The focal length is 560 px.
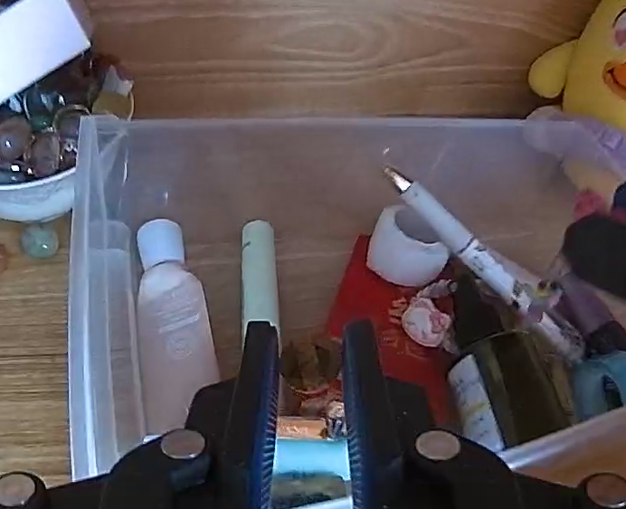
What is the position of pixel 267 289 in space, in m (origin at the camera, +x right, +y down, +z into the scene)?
(-0.020, 0.016, 0.244)

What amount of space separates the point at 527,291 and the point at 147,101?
0.24 m

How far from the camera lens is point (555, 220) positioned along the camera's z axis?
1.023ft

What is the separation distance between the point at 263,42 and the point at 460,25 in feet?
0.45

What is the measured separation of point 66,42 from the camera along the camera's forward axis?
20.5cm

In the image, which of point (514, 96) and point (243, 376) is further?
point (514, 96)

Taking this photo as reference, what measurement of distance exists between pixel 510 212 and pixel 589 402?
0.13m

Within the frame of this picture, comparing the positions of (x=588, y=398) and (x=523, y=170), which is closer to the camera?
(x=588, y=398)

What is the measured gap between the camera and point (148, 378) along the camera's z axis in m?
0.21

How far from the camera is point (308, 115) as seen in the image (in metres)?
0.36

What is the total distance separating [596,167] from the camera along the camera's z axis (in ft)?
0.89

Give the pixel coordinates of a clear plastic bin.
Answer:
(96,263)

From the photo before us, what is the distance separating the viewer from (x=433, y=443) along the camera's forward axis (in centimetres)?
8.2

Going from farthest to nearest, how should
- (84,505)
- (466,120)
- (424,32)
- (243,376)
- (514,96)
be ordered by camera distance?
(514,96), (424,32), (466,120), (243,376), (84,505)

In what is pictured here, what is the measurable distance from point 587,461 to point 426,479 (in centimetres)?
19.7

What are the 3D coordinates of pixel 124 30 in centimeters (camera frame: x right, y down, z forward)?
(-10.6, -12.3, 27.9)

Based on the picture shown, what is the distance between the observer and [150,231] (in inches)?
9.64

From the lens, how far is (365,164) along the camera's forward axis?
0.26 metres

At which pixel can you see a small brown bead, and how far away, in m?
[310, 362], 0.220 m
